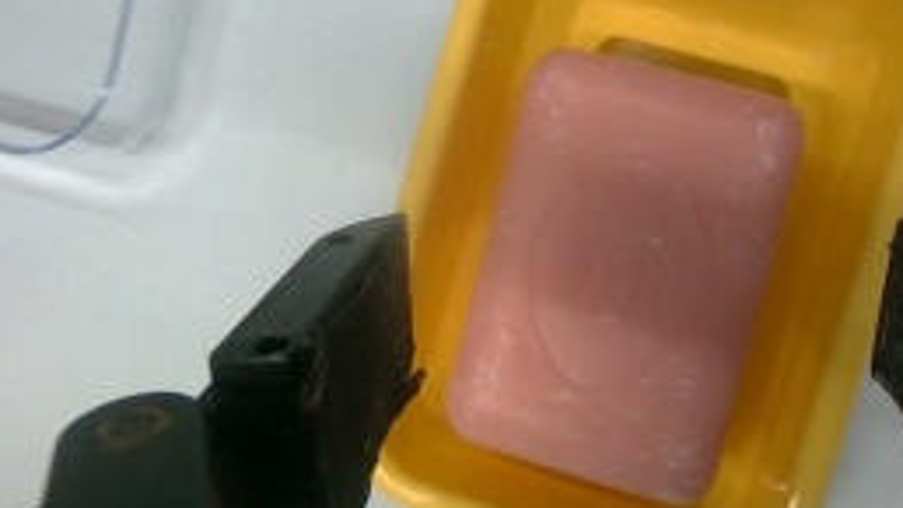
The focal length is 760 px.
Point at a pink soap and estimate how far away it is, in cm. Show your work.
Pixel: (631, 271)
Edges: (569, 475), (676, 72)
Span in the image = sqrt((676 - 569)**2 + (475 - 72)**2) = 417 px
True span ~ 7.6 cm
Distance = focal length * true span / span in the image = 760 * 7.6 / 417 = 13.9 cm
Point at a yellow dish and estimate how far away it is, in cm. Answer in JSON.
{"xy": [880, 12], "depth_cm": 14.3}
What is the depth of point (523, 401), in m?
0.140
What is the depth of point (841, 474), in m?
0.170
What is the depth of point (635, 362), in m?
0.136
